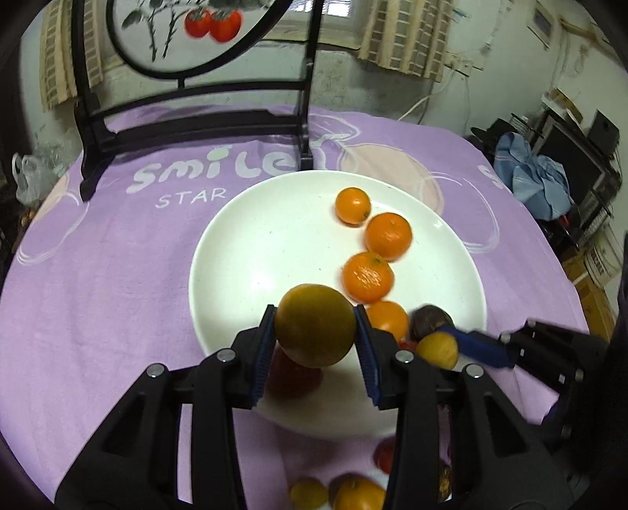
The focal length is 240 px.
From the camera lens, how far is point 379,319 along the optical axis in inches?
6.09

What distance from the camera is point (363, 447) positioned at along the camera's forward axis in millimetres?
127

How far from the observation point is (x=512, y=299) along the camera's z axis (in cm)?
21.7

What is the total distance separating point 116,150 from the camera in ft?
0.852

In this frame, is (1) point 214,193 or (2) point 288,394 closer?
(2) point 288,394

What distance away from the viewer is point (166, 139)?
0.278 metres

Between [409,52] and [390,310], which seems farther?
[409,52]

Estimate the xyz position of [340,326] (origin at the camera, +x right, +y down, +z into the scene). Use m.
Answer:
(0.011, 0.033, 0.099)

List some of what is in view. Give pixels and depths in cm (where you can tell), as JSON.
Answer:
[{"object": "blue bag", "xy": [538, 181]}, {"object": "white plate", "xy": [274, 251], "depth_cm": 21.8}, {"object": "greenish-yellow citrus fruit", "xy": [314, 325], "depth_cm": 9.6}]

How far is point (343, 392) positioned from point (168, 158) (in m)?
0.355

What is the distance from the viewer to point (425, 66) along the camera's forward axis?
0.606 metres

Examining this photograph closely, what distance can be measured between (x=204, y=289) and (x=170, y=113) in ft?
1.288

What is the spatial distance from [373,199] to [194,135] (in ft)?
0.859

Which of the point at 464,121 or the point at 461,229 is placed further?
the point at 464,121

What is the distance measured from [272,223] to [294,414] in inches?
6.67

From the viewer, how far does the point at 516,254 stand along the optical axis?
26.1 cm

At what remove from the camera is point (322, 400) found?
140 millimetres

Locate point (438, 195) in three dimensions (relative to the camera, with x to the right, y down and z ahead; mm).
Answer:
(176, -76, 304)
